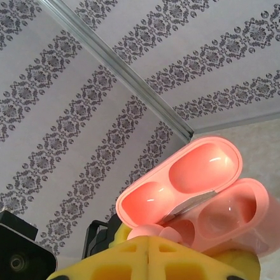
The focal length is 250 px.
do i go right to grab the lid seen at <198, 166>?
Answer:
yes
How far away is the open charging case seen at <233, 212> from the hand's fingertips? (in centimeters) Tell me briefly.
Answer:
It measures 3.5 centimetres.
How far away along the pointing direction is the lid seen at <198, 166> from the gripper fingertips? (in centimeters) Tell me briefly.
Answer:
Approx. 2.0 centimetres.
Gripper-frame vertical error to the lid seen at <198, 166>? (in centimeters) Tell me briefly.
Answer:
About 2.4 centimetres up.
